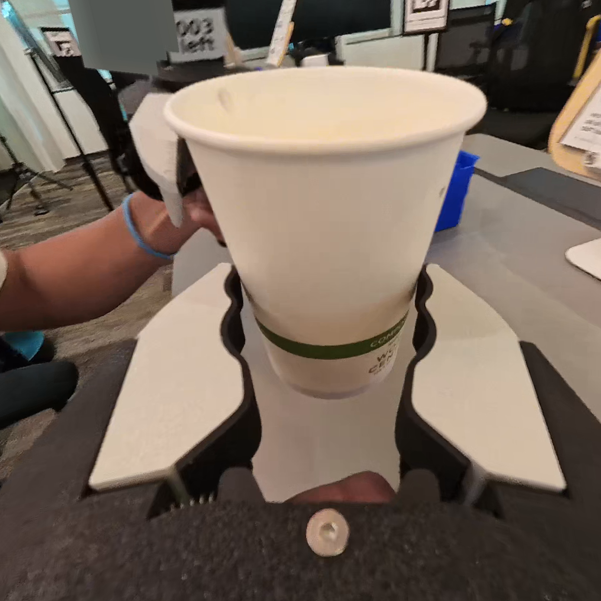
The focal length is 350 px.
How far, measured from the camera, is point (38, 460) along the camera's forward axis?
6.7cm

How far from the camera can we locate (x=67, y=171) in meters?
4.382

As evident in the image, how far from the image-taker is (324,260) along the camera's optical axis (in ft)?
0.289

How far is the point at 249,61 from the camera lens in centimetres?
406.9

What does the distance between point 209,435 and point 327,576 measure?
0.032 meters

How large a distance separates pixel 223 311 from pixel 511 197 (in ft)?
2.018

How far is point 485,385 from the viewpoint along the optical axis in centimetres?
7.4

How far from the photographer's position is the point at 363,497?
0.241 metres

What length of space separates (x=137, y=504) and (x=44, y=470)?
1.9 centimetres

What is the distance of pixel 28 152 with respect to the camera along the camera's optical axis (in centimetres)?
432.9

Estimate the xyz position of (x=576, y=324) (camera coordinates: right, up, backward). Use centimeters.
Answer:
(28.0, -2.3, -32.5)

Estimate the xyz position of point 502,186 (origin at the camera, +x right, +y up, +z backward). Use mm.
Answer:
(370, 208, -591)

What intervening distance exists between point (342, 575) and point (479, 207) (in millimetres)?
606

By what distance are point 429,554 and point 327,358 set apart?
7.7 centimetres

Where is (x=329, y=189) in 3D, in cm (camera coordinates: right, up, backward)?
(0.7, 2.4, -7.3)

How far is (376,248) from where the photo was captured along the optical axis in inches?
3.41

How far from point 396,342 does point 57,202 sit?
4.130m

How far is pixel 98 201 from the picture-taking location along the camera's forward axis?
3303 millimetres
